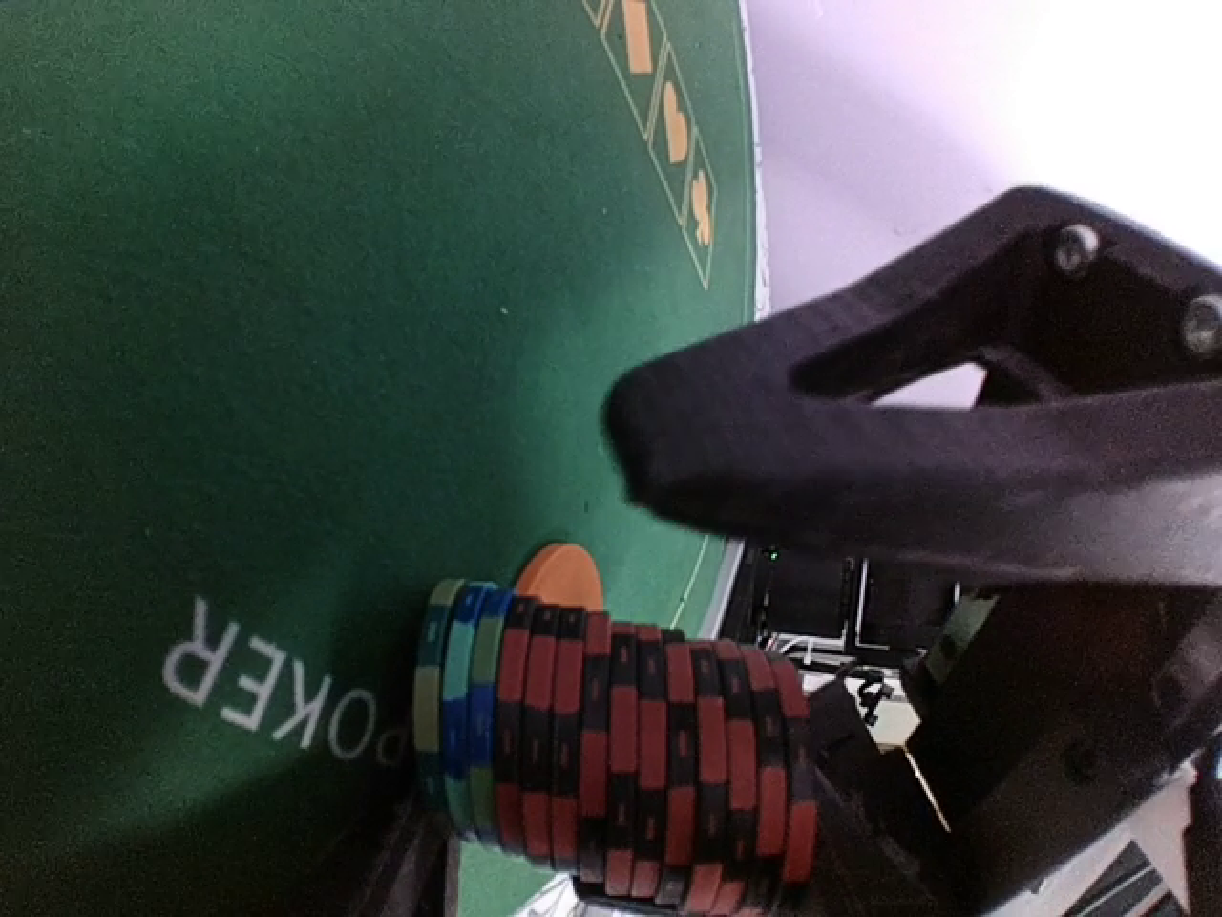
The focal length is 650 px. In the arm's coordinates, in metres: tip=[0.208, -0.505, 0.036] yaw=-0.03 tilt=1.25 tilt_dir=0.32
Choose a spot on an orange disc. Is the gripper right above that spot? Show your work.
Orange disc: at (562, 574)
Going straight down, the gripper lands at: (607, 778)
Error right in the image ≈ 0.041 m (measured in the arm's xy plane; from this camera angle, the point appears left of the landing spot)
Error up in the image ≈ 0.020 m
Image right, in the arm's axes = (cos(yaw), sin(yaw)) = (cos(-0.03), sin(-0.03)) = (1.000, -0.030)
Image up, in the arm's axes = (-sin(yaw), cos(yaw)) = (0.030, 1.000)
Move = error right · image right + error up · image up = 0.041 · (1.000, -0.030) + 0.020 · (0.030, 1.000) = (0.042, 0.019) m
Target = tip + move = (0.208, -0.505) + (0.042, 0.019) = (0.250, -0.486) m
Length of the move = √(0.042² + 0.019²) = 0.046 m
Lined up (within 0.02 m)? 0.046 ≥ 0.02, so no
